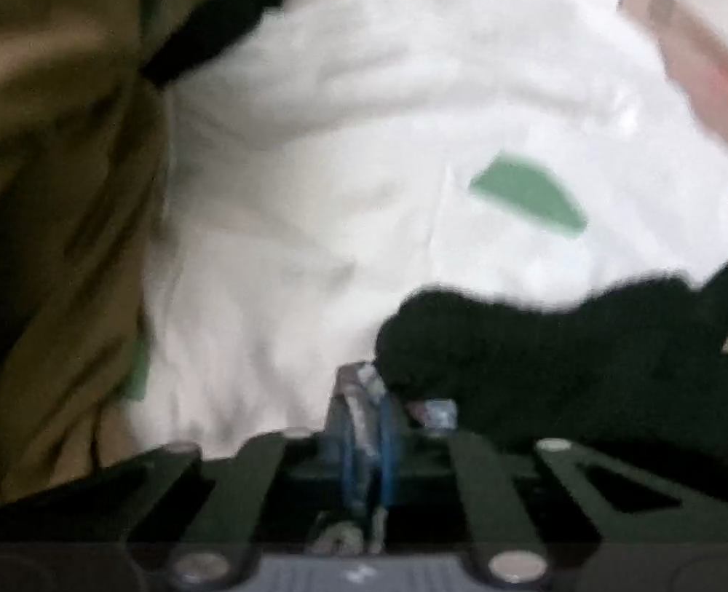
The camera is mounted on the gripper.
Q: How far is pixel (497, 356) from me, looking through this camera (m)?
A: It's 0.157 m away.
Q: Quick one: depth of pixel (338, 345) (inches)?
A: 7.7 in.
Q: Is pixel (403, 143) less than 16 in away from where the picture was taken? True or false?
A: True.
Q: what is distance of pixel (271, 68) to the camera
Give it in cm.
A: Estimated at 25.0 cm.
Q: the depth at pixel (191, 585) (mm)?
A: About 57 mm from the camera.
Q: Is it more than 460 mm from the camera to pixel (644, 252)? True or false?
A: False.
